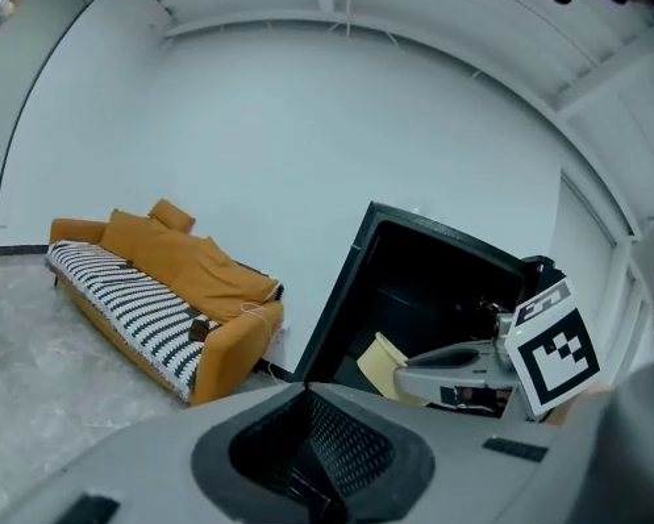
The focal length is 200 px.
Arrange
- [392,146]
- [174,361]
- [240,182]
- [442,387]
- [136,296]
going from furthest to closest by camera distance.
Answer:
1. [240,182]
2. [392,146]
3. [136,296]
4. [174,361]
5. [442,387]

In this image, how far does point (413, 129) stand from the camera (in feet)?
3.31

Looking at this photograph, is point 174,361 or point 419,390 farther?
point 174,361

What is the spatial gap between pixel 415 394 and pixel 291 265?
1000mm

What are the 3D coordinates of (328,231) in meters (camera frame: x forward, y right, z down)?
(1.075, 0.008, -0.167)

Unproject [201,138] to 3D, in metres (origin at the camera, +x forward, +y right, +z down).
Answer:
(1.211, -0.890, -0.947)

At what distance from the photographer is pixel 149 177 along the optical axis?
1251 millimetres

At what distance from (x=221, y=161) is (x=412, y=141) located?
1.18 m

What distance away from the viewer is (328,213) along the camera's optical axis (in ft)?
3.52

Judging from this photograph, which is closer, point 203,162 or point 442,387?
point 442,387

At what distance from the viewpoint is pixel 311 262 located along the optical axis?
1.10 meters

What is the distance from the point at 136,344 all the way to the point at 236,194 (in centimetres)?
100.1

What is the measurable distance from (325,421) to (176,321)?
0.95 meters

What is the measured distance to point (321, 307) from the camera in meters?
1.10

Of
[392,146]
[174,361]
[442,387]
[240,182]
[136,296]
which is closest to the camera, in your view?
[442,387]

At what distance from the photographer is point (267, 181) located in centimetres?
114.0

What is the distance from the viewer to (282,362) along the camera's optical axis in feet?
3.85

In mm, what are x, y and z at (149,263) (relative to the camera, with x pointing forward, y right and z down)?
(991, -1128, -20)

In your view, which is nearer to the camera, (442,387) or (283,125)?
(442,387)

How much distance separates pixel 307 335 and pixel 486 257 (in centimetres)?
101.3

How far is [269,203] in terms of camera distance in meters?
1.14

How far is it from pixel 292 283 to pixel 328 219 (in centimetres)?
41.3

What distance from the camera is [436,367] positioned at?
0.18 metres
